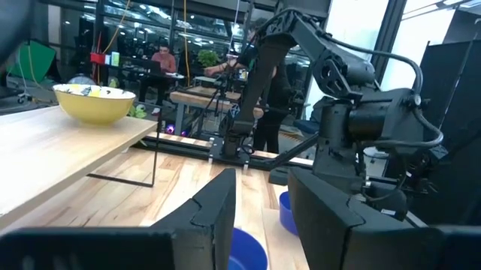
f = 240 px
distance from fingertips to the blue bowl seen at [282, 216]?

It measures 0.419 meters.

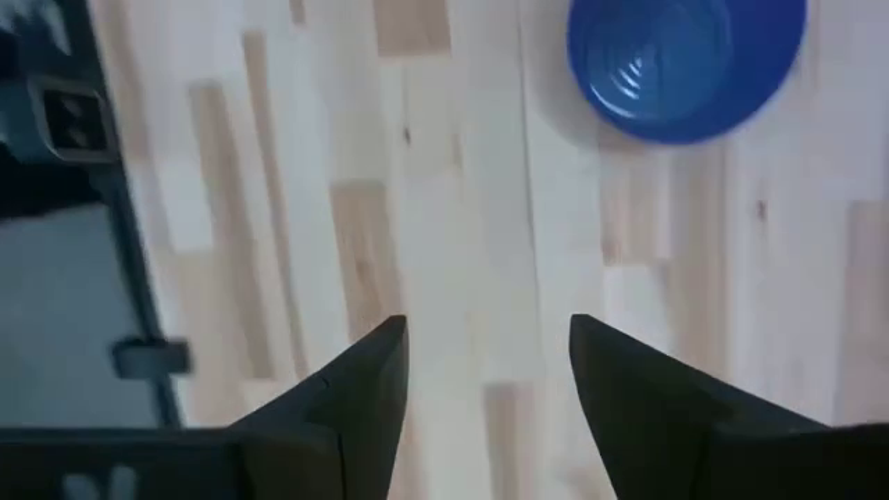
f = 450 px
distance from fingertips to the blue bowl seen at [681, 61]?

It measures 0.241 meters.

